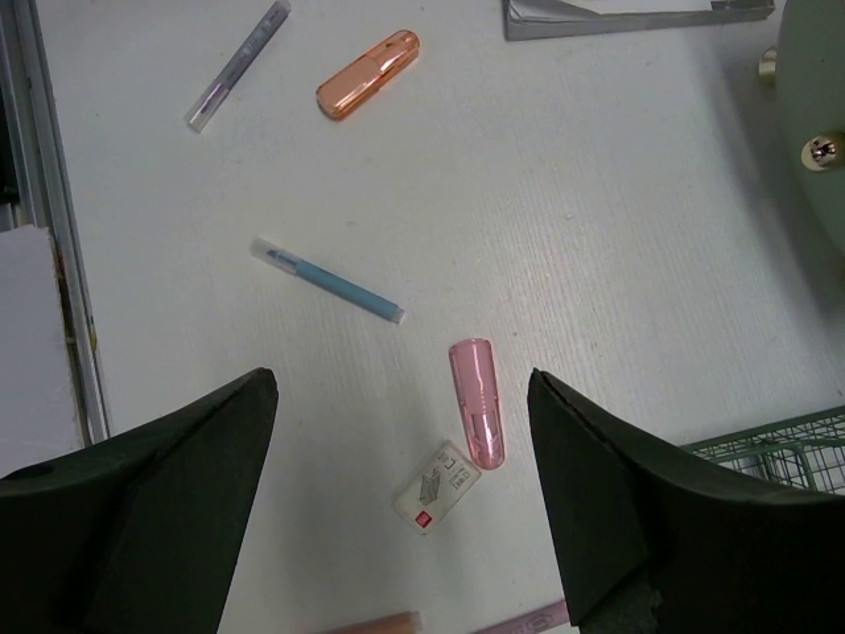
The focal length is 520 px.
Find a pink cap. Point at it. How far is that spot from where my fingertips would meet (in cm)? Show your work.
Where the fingertips would meet: at (400, 382), depth ~ 14.9 cm
Pink cap: at (470, 357), depth ~ 34.3 cm
Ahead = object depth - fingertip depth = 34.3 - 14.9 = 19.4 cm
Right of the fingertips ~ 3.8 cm
Down from the fingertips ~ 0.5 cm
Total distance = sqrt(ahead**2 + right**2 + down**2) = sqrt(19.4**2 + 3.8**2 + 0.5**2) = 19.8 cm
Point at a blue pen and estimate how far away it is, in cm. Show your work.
Position in the image: (262, 250)
Edges: (252, 245), (402, 318)
Size in the image = sqrt((402 - 252)**2 + (318 - 245)**2) = 167 px
True size ~ 12.2 cm
Depth = focal length * true size / size in the image = 520 * 12.2 / 167 = 38.0 cm
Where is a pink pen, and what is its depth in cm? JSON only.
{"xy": [552, 614], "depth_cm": 32.8}
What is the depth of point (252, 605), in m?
0.346
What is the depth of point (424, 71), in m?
0.379
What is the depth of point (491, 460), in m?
0.336
